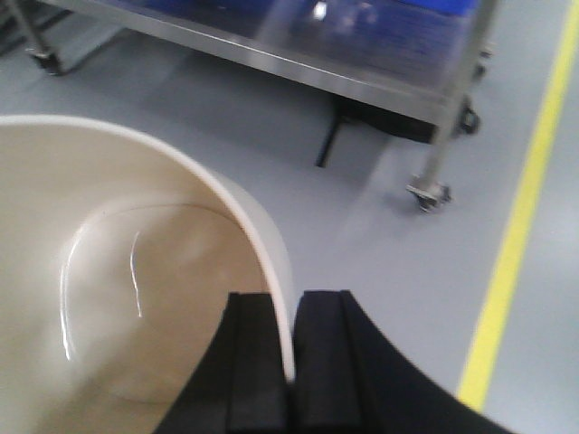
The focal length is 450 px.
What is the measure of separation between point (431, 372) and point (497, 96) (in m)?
1.046

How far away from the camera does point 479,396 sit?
973 millimetres

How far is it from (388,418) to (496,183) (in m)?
1.409

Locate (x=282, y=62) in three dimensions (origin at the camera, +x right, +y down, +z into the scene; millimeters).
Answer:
(-14, -325, 1043)

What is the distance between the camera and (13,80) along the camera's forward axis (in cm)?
175.4

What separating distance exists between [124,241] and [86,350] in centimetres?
4.5

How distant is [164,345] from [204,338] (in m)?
0.017

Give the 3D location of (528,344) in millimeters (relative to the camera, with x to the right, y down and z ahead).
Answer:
(550, 328, 1034)

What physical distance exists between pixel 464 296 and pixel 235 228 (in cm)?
105.4

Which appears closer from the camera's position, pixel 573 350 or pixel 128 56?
pixel 573 350

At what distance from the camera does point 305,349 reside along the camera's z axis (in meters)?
0.093

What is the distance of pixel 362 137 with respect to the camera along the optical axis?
1.495 m

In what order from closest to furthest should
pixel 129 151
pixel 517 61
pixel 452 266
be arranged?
pixel 129 151
pixel 452 266
pixel 517 61

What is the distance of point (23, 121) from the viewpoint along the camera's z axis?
13.9 cm

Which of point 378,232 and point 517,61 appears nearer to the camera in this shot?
point 378,232

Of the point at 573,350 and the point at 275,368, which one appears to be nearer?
the point at 275,368

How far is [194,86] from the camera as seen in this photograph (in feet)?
5.592

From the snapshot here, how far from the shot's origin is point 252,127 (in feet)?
5.071

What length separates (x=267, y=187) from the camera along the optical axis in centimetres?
136.2

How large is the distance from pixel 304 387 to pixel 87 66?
1.990 meters

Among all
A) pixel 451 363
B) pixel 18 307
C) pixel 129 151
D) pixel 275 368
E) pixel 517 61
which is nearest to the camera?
pixel 275 368

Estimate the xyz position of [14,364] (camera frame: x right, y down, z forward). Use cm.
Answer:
(-10.3, 6.2, 17.0)

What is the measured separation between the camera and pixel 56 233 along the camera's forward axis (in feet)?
0.594
